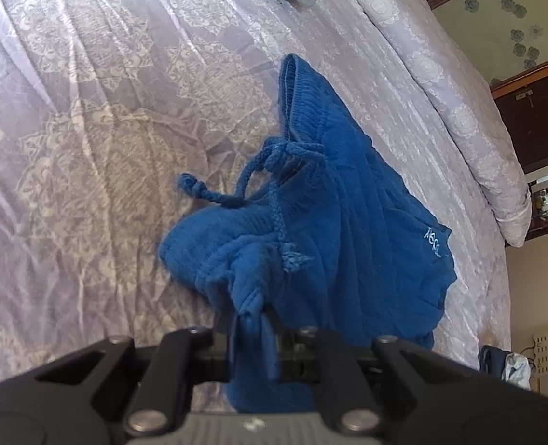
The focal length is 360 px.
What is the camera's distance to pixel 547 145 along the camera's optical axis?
199.5 cm

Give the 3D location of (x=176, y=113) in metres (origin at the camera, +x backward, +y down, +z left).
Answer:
(-0.214, -0.069, 0.061)

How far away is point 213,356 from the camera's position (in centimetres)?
9.3

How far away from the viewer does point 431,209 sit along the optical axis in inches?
21.50

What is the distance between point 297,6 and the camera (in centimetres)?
43.0

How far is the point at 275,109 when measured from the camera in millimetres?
300

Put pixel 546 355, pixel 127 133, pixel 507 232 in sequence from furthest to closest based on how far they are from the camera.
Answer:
pixel 546 355
pixel 507 232
pixel 127 133

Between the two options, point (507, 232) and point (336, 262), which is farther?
point (507, 232)

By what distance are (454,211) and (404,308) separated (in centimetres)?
43.4

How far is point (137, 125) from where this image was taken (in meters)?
0.187

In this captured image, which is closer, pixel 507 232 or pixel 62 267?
pixel 62 267

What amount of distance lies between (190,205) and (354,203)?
5.83 inches

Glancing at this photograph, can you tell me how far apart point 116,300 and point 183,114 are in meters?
0.126

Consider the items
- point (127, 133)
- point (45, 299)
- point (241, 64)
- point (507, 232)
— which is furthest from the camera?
point (507, 232)

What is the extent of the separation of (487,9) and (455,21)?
0.720ft

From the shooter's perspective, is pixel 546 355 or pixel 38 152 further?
pixel 546 355

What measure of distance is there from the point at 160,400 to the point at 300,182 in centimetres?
18.8

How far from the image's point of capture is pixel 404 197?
0.406 metres

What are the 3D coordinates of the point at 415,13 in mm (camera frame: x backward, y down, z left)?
(-814, -574, -396)

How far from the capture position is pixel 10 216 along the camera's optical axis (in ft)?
0.396

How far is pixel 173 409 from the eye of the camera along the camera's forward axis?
0.198 feet

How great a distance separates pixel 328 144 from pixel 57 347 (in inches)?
10.37

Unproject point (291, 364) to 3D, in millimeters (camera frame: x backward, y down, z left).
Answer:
(-96, 40, -5)
